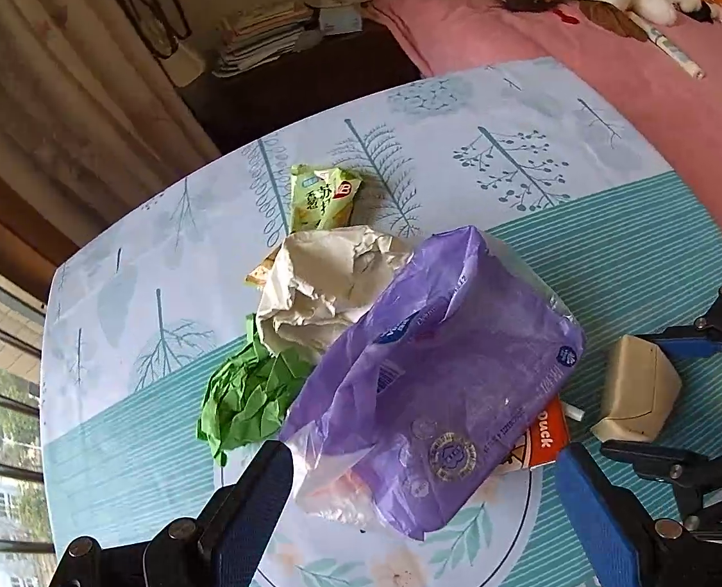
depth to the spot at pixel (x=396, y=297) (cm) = 19.1
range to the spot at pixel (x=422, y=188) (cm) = 30.6
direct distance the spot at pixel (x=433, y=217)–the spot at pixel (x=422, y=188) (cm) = 3.2
